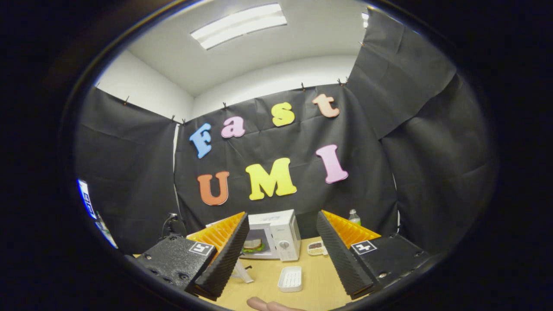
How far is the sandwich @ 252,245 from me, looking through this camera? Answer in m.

0.588 m.

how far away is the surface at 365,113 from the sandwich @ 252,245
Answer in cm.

133.8 cm.

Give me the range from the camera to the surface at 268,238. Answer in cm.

52.2 cm.

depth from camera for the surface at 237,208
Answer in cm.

93.8 cm.

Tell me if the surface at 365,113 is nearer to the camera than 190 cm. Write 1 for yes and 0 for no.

1

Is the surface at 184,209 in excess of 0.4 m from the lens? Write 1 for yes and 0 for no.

1

